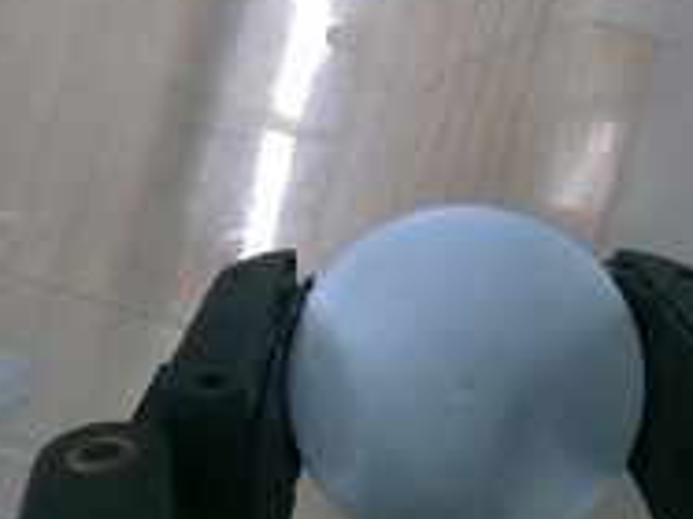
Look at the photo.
Please identify which of pixel <431, 435> and pixel <90, 79> is nearest the camera.
Answer:
Pixel <431, 435>
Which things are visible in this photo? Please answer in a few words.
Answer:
Pale blue ball, black gripper fingers, wood-grain surface
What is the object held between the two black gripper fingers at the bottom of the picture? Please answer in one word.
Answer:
Ball
Relative to the camera, is pixel <431, 16> farther off than the pale blue ball at <465, 379>? (Y/N)
Answer:
Y
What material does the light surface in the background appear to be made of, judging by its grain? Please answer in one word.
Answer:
Wood
